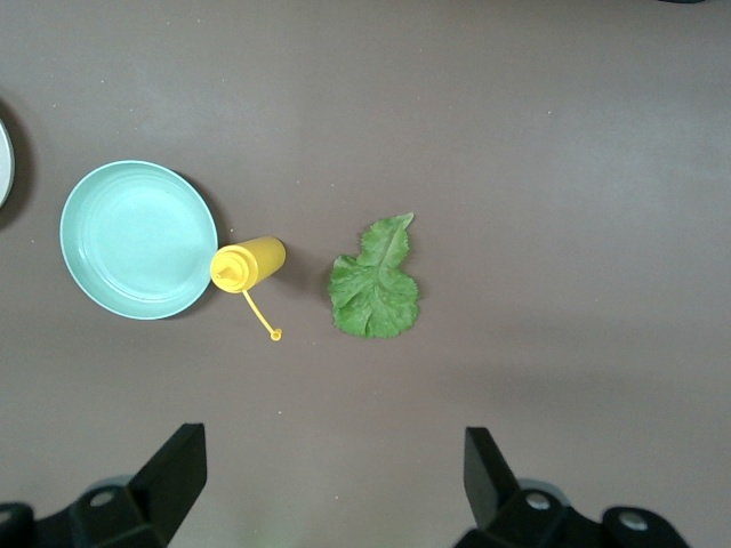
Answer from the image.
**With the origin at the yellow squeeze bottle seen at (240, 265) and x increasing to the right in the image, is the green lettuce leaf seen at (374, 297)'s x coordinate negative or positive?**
positive

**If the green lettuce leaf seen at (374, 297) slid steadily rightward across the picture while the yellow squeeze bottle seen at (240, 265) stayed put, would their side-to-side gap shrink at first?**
no

